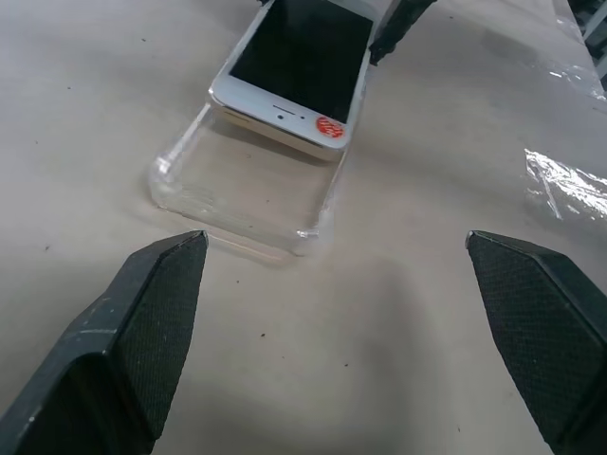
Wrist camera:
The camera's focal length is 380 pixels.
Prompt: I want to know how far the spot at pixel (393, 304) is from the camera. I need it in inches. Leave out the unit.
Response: 4.6

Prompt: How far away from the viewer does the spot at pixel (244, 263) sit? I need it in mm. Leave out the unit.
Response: 115

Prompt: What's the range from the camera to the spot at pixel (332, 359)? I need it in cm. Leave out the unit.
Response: 10.4

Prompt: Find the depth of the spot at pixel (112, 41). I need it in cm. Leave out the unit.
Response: 15.5

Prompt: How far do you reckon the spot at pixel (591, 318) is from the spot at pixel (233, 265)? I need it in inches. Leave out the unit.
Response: 3.4

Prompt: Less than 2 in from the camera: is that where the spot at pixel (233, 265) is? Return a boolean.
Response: False

